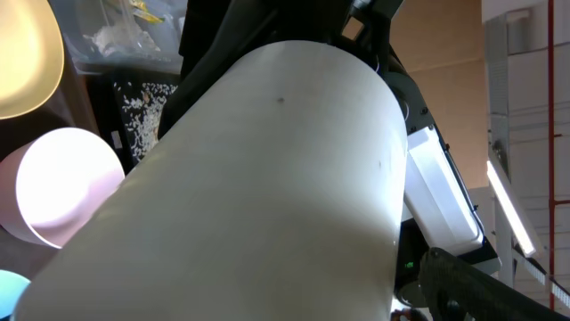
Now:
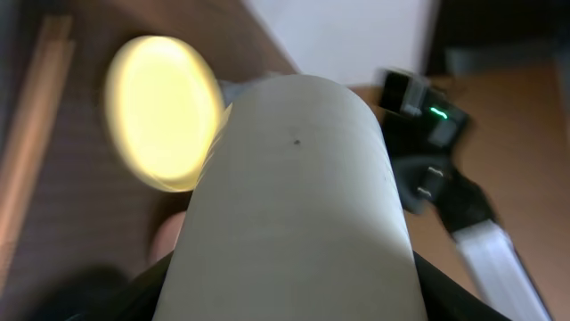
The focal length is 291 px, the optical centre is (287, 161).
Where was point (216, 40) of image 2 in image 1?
out of view
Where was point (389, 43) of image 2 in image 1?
out of view
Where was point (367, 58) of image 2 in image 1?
out of view
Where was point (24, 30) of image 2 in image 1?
out of view
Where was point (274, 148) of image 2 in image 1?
moved
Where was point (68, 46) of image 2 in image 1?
out of view
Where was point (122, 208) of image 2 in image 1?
out of view
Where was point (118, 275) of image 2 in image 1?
out of view
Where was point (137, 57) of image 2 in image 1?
out of view
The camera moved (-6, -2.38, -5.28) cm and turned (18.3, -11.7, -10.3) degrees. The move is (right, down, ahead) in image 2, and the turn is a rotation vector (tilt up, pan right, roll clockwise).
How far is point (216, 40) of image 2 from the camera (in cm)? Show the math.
Match in image 1: out of view, so can't triangulate
Depth ≈ 48.0 cm
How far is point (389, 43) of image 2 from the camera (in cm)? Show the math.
Match in image 1: out of view, so can't triangulate
Depth ≈ 77.2 cm
